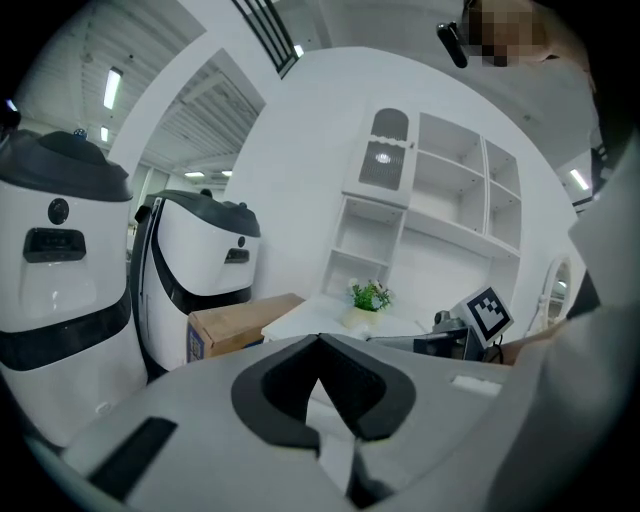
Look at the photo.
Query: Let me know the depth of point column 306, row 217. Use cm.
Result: 97.4 centimeters.
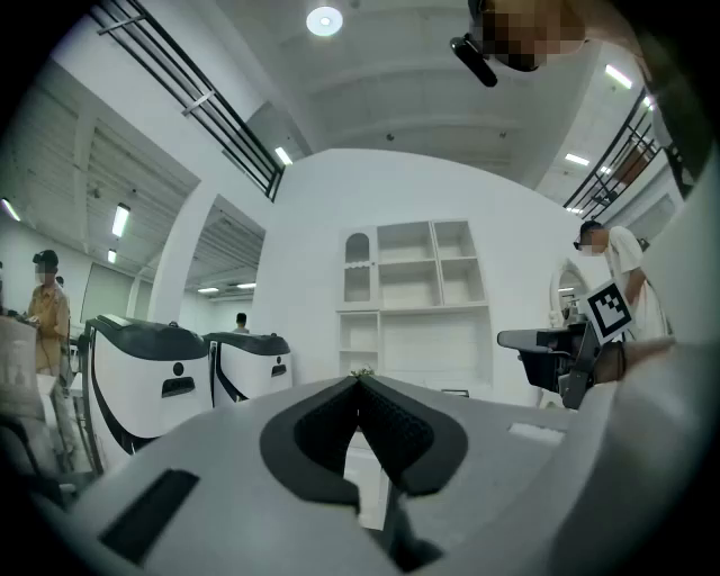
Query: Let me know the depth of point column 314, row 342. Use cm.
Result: 141.5 centimeters.
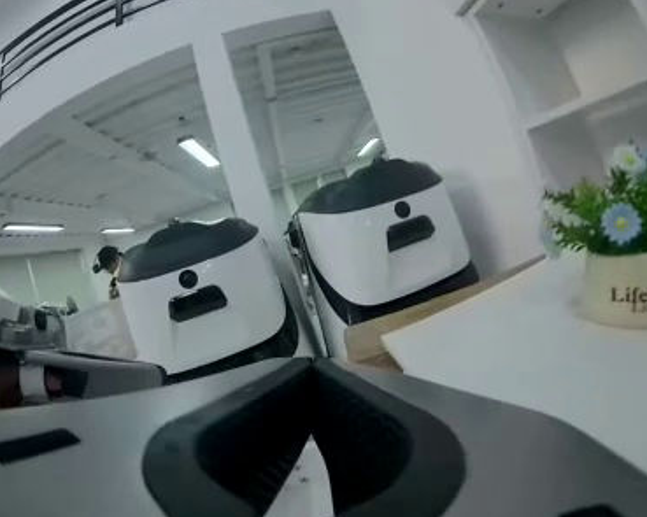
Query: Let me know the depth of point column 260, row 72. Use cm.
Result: 209.6 centimeters.
